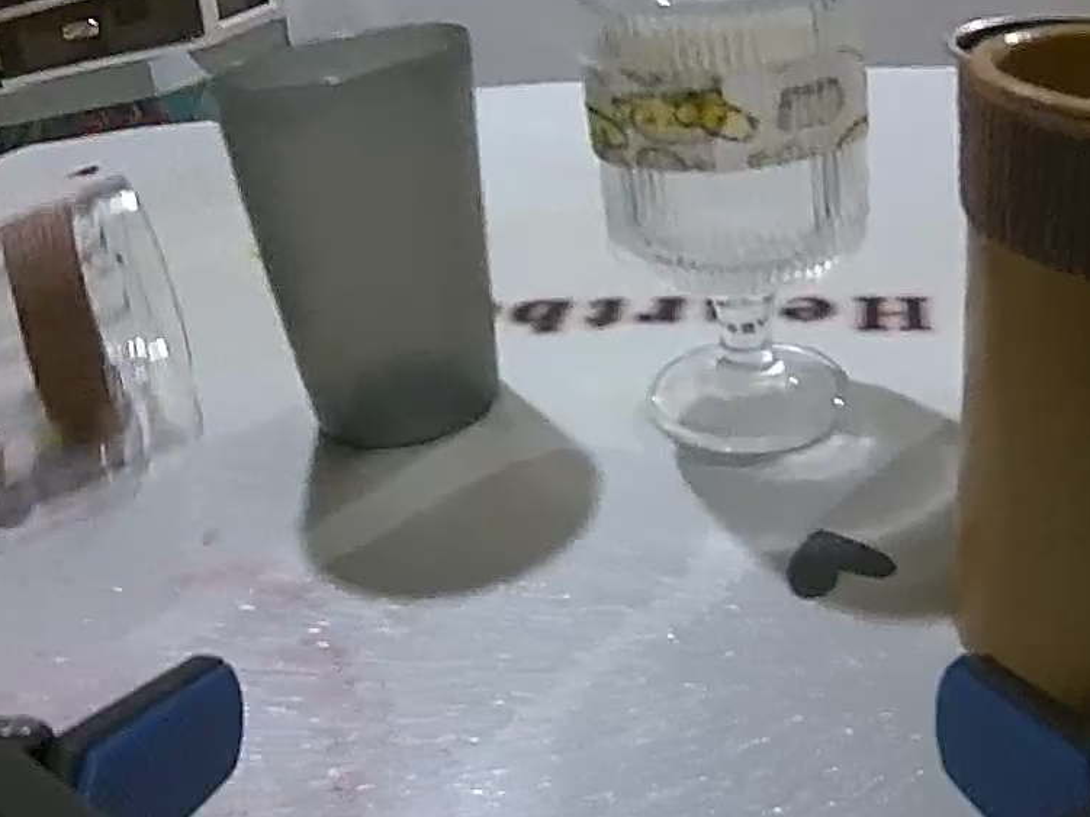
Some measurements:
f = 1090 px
Prompt: After an up-down flip of the picture, where would the grey tumbler near (x=365, y=230) sit relative to the mug near (x=12, y=333): right or left?
(a) left (b) right
Response: b

Prompt: If the grey tumbler near (x=365, y=230) and the mug near (x=12, y=333) got mixed up and traded places, where would the grey tumbler near (x=365, y=230) sit relative to the mug near (x=12, y=333) afterward, right or left?
(a) right (b) left
Response: b

